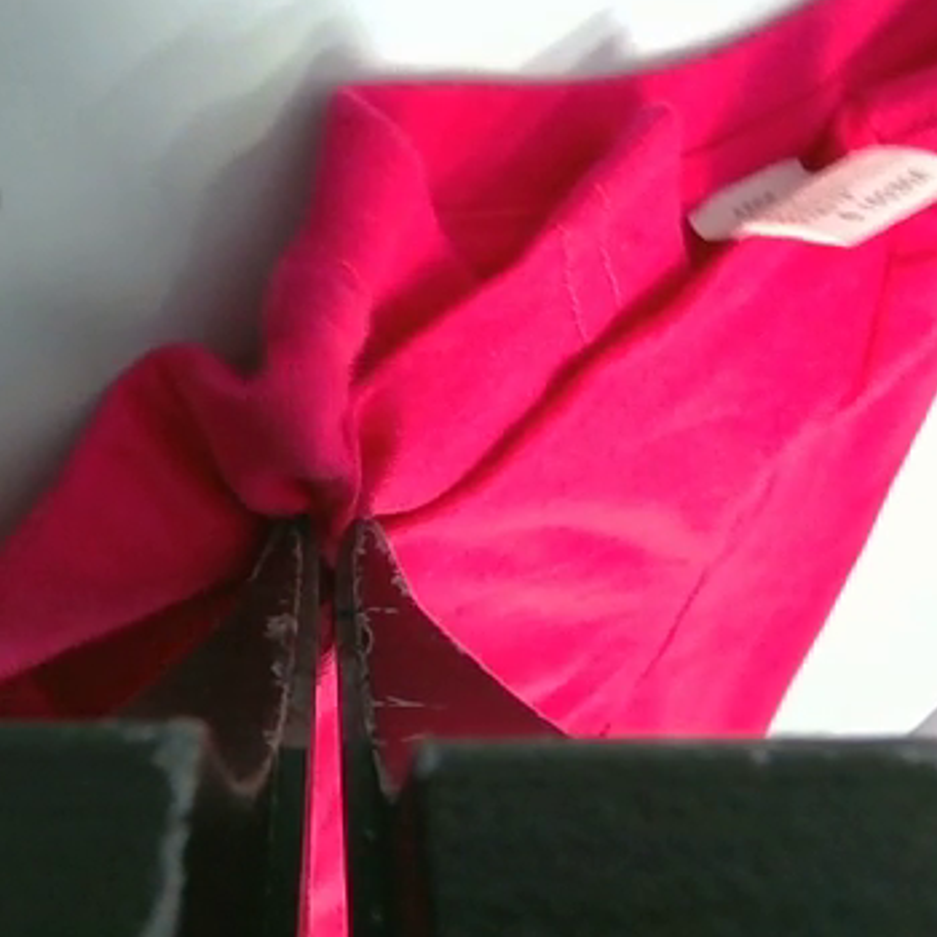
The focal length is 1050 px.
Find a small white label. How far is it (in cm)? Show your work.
Pixel: (871, 191)
Opposite edges: (832, 167), (845, 244)
Size in the image = √((845 - 832)² + (244 - 167)²) = 78 px
Actual size ≈ 1.3 cm
Depth = focal length · actual size / size in the image = 1050 · 1.3 / 78 = 17.5 cm
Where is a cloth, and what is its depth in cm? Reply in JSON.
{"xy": [619, 435], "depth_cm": 18.5}
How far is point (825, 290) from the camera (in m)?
0.20
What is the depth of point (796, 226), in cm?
16.5
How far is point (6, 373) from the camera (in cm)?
12.1
